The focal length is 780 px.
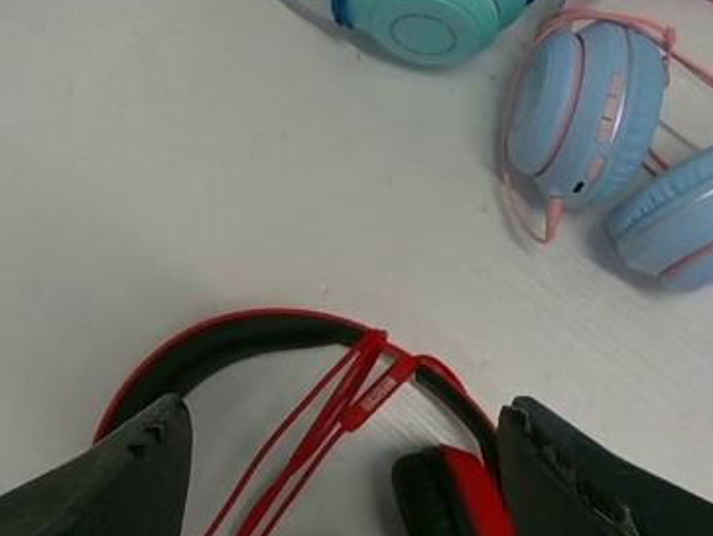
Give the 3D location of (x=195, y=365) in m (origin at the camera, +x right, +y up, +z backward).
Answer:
(-0.074, -0.045, -0.357)

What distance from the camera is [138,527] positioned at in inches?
4.35

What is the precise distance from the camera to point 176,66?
418 mm

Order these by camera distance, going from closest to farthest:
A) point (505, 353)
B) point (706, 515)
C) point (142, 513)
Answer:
point (706, 515) < point (142, 513) < point (505, 353)

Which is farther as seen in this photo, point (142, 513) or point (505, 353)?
point (505, 353)

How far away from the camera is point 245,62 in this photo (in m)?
0.42

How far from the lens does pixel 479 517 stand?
297 mm

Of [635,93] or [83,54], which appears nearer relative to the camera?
[635,93]

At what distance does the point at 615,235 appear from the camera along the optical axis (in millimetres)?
370

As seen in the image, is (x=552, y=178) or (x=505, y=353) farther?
(x=505, y=353)

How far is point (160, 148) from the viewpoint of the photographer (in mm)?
408

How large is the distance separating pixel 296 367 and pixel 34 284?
0.460ft

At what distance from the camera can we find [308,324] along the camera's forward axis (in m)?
0.36

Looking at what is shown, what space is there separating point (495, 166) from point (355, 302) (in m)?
0.10

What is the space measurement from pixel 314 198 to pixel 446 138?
3.04 inches

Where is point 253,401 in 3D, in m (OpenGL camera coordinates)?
(-0.050, -0.065, -0.375)

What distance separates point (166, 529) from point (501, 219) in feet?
1.00

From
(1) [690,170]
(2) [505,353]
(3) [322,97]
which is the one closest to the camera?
(1) [690,170]

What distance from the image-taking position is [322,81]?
419 mm

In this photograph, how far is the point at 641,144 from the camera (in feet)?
1.14

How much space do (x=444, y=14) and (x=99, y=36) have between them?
0.616 ft

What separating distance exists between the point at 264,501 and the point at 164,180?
0.17m

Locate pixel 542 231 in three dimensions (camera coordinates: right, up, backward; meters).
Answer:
(0.097, 0.019, -0.404)
